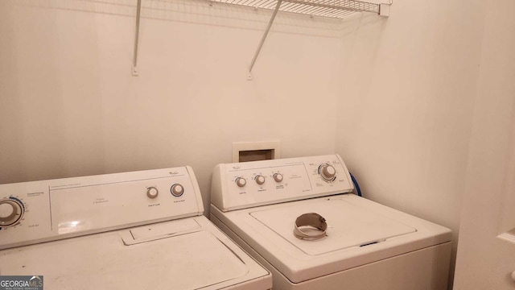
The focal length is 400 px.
Operator: Report the depth value at the wall outlet box at [255, 151].
Robot: 1.93 m.
Operator: The wall outlet box at [255, 151] and the appliance lid at [338, 225]: distance?
Robot: It's about 0.62 m.
Operator: Calculate the distance from the point at [183, 19] to the point at [36, 75].
Robot: Around 0.61 m.
Operator: the depth at the appliance lid at [338, 225]?
Robot: That's 1.47 m.
Operator: Is the point at [36, 75] or the point at [227, 48] the nearer one?
Robot: The nearer one is the point at [36, 75].
